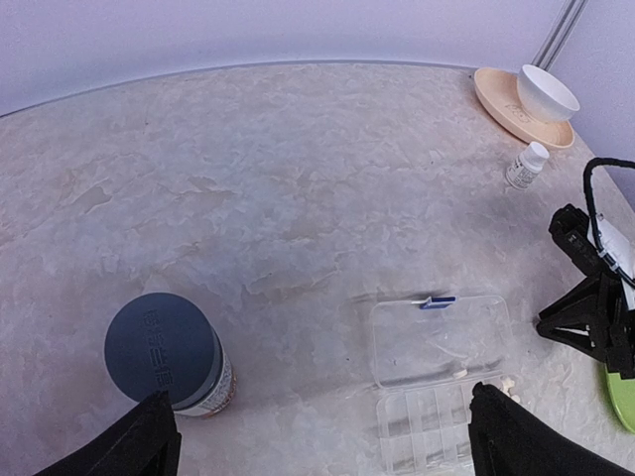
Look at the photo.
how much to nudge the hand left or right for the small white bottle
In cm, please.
24.8 cm right
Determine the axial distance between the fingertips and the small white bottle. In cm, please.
29.9 cm
